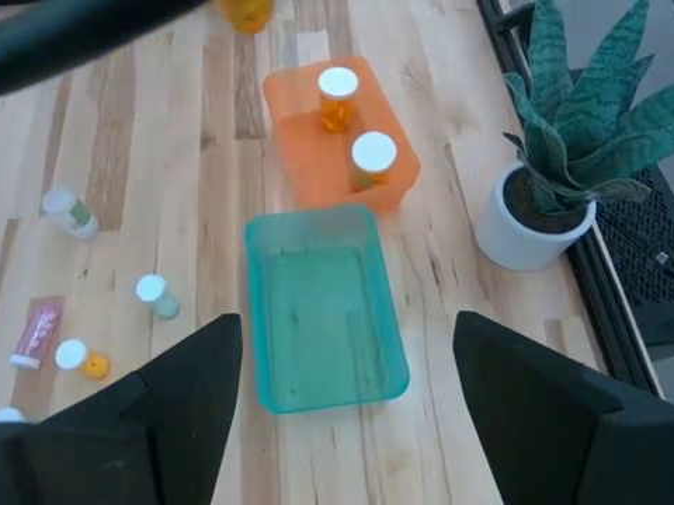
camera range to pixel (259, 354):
43 centimeters
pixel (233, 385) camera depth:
9 centimeters
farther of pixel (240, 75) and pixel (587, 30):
Pixel (587, 30)
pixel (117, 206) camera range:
51 centimeters
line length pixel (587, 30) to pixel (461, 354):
245 centimeters
